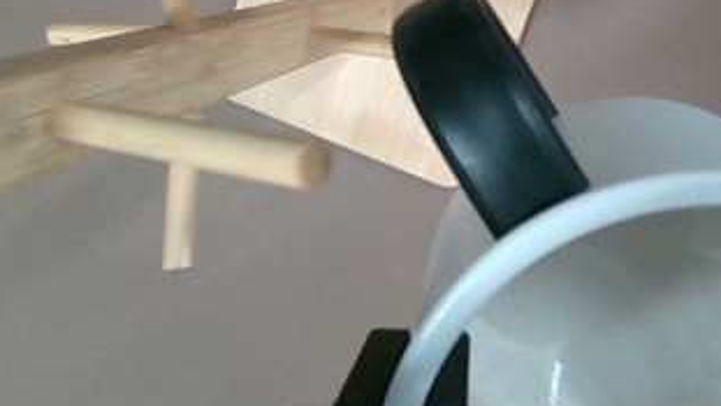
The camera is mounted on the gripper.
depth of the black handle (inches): 5
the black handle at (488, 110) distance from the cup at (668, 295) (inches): 4
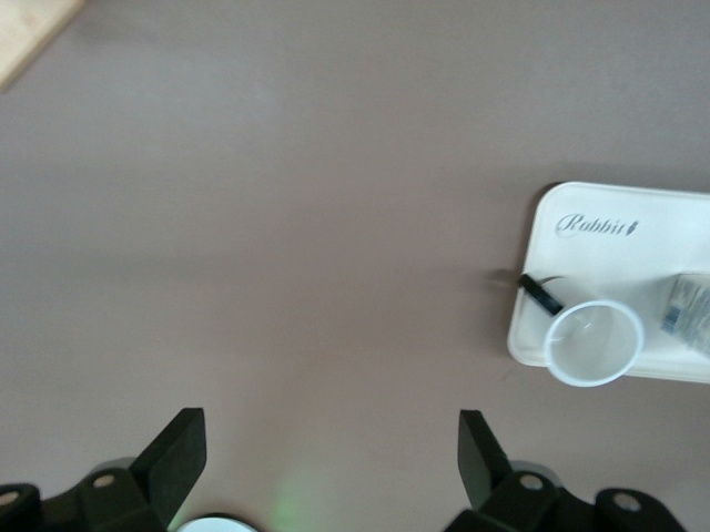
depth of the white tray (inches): 19
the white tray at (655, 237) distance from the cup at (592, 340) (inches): 5
